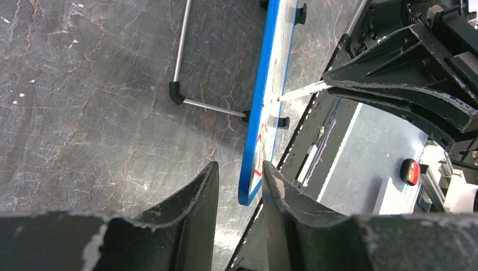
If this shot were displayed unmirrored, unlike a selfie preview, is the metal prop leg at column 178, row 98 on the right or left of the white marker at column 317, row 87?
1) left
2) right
1
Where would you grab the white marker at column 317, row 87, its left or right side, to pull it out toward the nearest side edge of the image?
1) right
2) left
1
